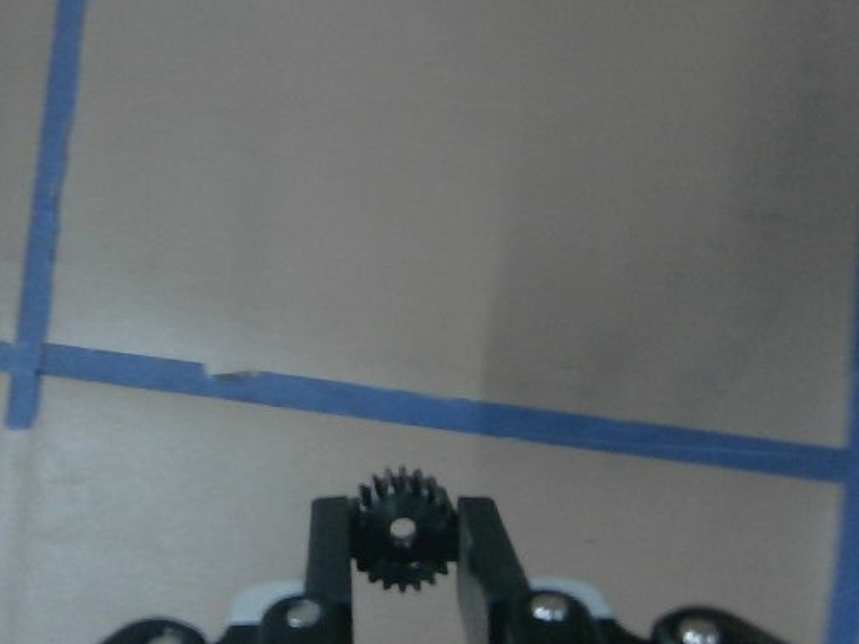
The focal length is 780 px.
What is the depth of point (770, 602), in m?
0.227
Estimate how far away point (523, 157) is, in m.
0.232
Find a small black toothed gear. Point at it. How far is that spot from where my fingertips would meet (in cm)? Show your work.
Where the fingertips would meet: pixel (402, 549), depth ≈ 16.0 cm
Small black toothed gear: pixel (402, 513), depth ≈ 15.1 cm
Ahead = object depth − fingertip depth = 15.1 − 16.0 = -0.9 cm
Right of the fingertips ≈ -0.1 cm
Down from the fingertips ≈ -1.0 cm
Straight-line distance = √(ahead² + right² + down²) = √((-0.9)² + (-0.1)² + (-1.0)²) = 1.3 cm
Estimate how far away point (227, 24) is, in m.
0.238
